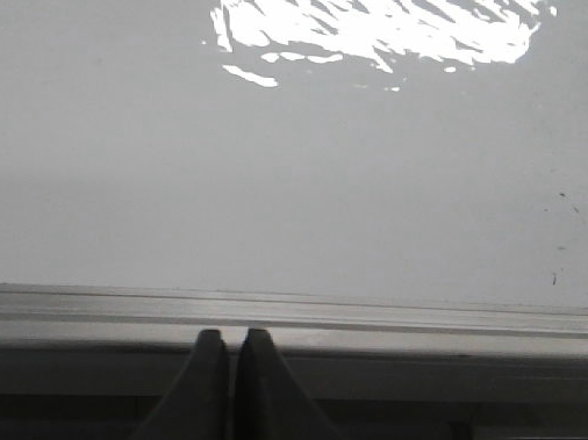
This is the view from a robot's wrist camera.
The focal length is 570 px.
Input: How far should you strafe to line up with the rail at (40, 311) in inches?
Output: 2.3 in to the left
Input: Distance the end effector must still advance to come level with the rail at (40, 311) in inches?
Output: 2.1 in
